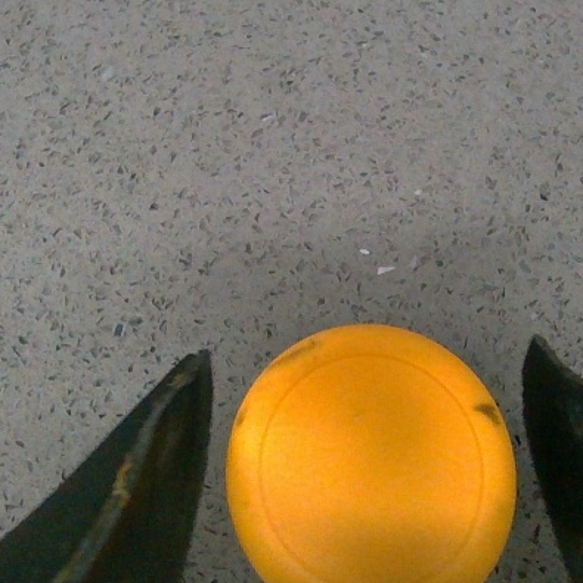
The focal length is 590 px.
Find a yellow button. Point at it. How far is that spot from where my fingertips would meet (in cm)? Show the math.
Where the fingertips would meet: at (355, 364), depth: about 10.2 cm
Yellow button: at (371, 475), depth: about 7.3 cm
Ahead = object depth - fingertip depth = 7.3 - 10.2 = -2.9 cm
Right of the fingertips: about 0.0 cm
Down from the fingertips: about 0.8 cm
Distance = sqrt(ahead^2 + right^2 + down^2) = sqrt((-2.9)^2 + 0.0^2 + 0.8^2) = 3.0 cm
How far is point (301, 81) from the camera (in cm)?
19.2
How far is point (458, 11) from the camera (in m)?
0.200
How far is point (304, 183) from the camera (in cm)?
17.6
